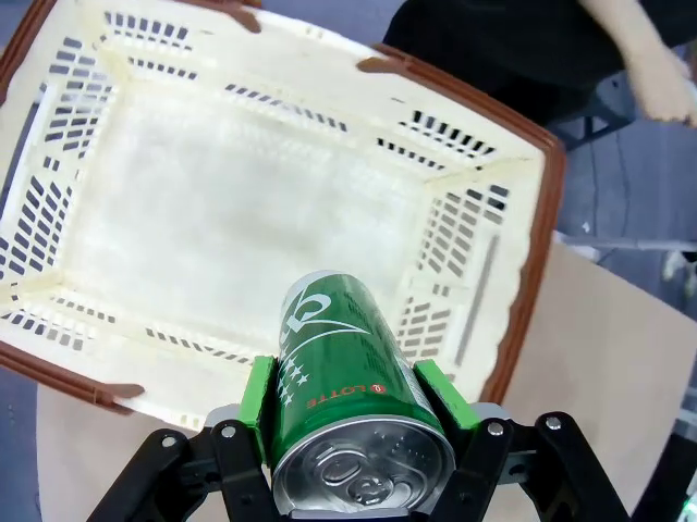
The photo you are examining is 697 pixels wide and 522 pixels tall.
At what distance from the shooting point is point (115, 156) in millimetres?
352

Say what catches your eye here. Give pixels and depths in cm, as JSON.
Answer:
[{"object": "green drink can", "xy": [349, 381], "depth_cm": 11.0}, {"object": "Shopping basket", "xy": [543, 218], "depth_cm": 24.8}]

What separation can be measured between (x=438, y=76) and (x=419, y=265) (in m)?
0.216

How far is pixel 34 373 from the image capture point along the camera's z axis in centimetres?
17.1

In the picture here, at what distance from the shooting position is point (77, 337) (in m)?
0.240

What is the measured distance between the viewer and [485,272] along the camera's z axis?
0.964 feet

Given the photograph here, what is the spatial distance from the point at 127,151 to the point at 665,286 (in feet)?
7.945

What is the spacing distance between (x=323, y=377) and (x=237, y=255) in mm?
303

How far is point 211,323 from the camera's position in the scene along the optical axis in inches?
15.35

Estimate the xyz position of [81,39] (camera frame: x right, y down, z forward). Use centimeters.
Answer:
(-20.9, -17.9, 22.1)

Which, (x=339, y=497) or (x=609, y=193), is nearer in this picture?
(x=339, y=497)

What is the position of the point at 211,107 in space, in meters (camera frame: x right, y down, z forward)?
(-0.141, -0.167, 0.372)

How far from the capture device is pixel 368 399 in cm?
10.2

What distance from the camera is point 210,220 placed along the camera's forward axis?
0.384 meters

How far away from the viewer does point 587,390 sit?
538mm

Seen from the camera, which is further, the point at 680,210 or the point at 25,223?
the point at 680,210

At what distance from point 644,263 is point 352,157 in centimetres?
191.4

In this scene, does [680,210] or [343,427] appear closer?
[343,427]
